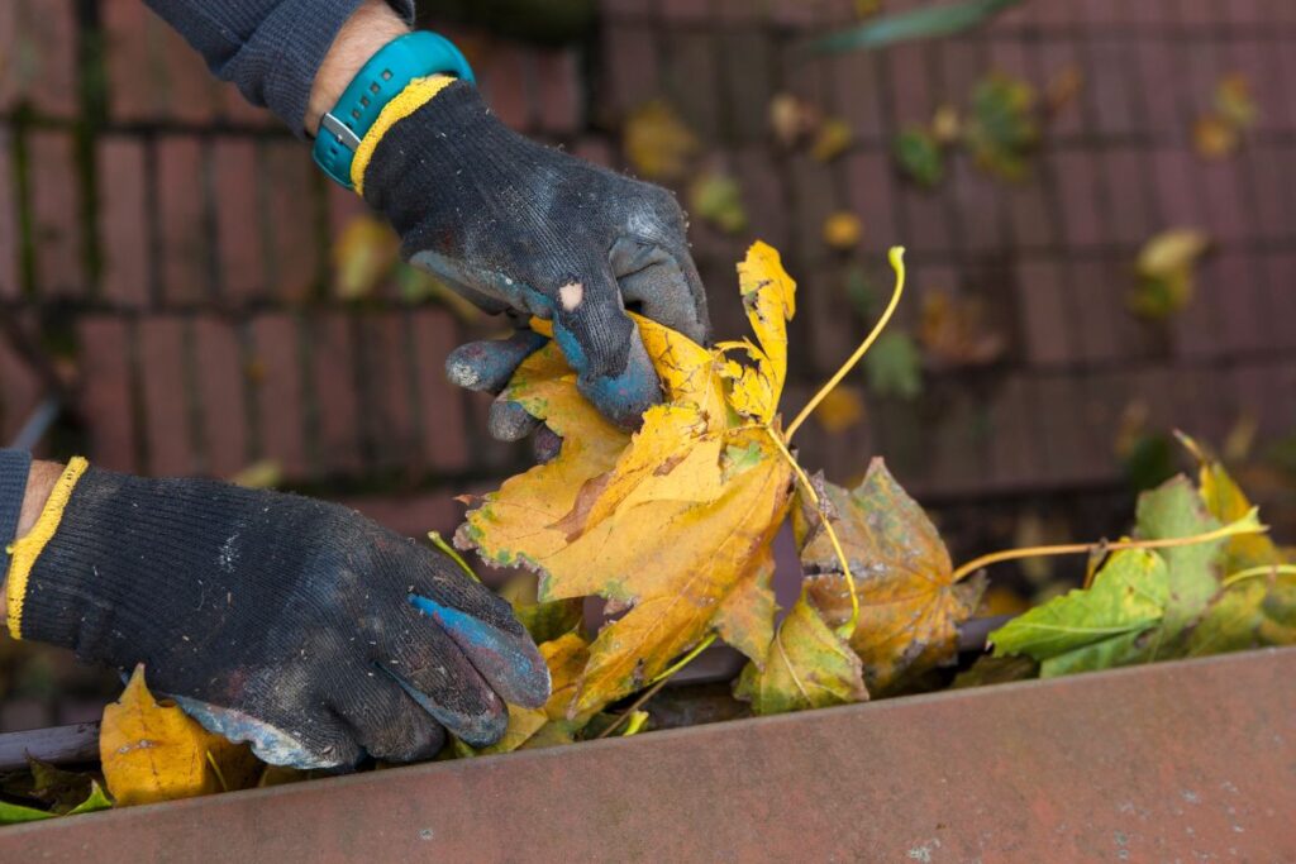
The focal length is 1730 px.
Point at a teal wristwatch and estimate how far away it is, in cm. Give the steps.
Position in the image: (380, 94)
Opposite edges: (315, 160), (443, 37)
Apparent size = √((443 − 315)² + (160 − 37)²) = 178 px
Real size ≈ 7.4 cm
Distance from the camera = focal length × real size ÷ apparent size = 1730 × 7.4 ÷ 178 = 71.9 cm
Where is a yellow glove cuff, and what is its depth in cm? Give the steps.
Position in the image: (391, 118)
Opposite edges: (352, 184), (434, 75)
Apparent size = √((434 − 352)² + (184 − 75)²) = 136 px
Real size ≈ 5.6 cm
Distance from the camera = focal length × real size ÷ apparent size = 1730 × 5.6 ÷ 136 = 71.2 cm
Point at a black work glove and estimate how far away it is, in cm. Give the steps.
Position in the image: (279, 621)
Opposite edges: (42, 550), (547, 695)
Apparent size = √((547 − 42)² + (695 − 550)²) = 525 px
Real size ≈ 18.6 cm
Distance from the camera = focal length × real size ÷ apparent size = 1730 × 18.6 ÷ 525 = 61.3 cm
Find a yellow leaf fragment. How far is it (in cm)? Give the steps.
Position in the image: (658, 496)
Opposite edges: (570, 714), (767, 248)
Apparent size = √((767 − 570)² + (714 − 248)²) = 506 px
Real size ≈ 18.0 cm
Distance from the camera = focal length × real size ÷ apparent size = 1730 × 18.0 ÷ 506 = 61.5 cm
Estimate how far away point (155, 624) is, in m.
0.618
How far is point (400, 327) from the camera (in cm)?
101.1
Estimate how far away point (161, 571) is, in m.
0.623
